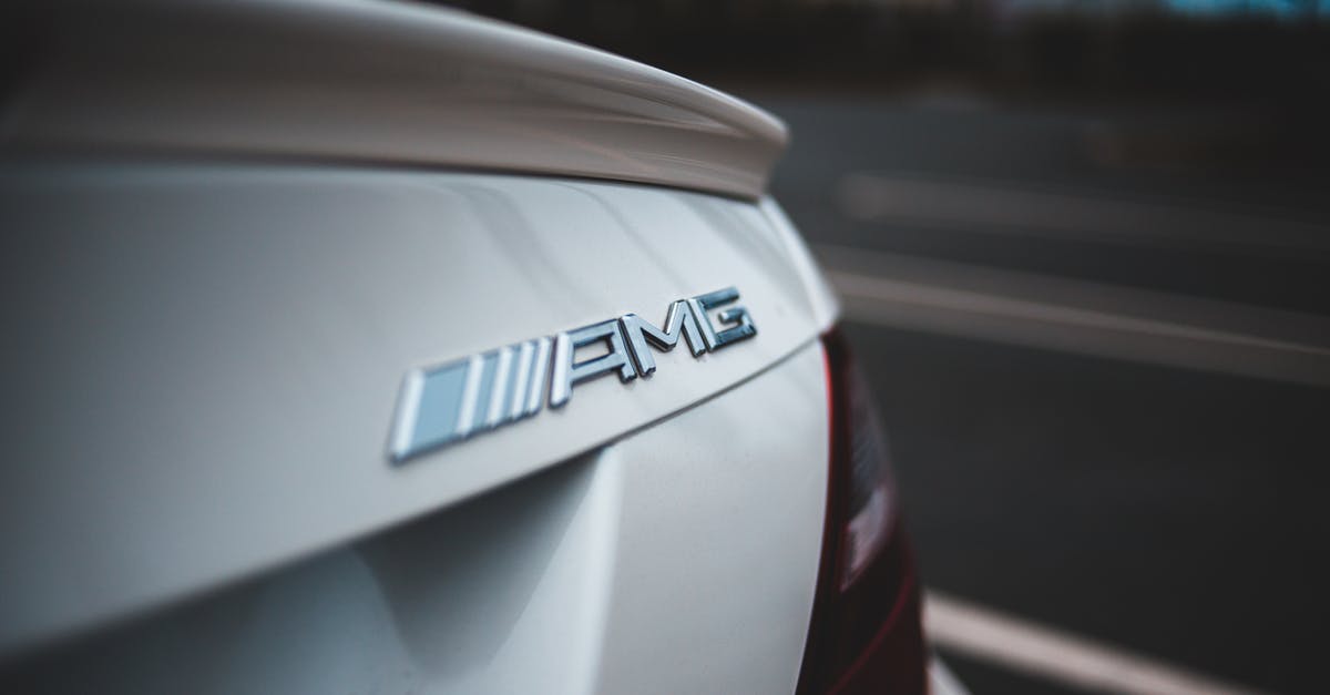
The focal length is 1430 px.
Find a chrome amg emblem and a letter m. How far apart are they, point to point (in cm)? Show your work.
Chrome amg emblem: pixel (550, 370), depth ≈ 42.7 cm
Letter m: pixel (661, 336), depth ≈ 47.7 cm
Difference across the image ≈ 3.5 cm
Depth difference = 47.7 − 42.7 = 5.0 cm
Straight-line distance = √(difference across the image² + depth difference²) = √(3.5² + 5.0²) = 6.1 cm
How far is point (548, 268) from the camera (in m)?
0.44
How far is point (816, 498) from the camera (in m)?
0.54
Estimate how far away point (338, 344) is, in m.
0.38
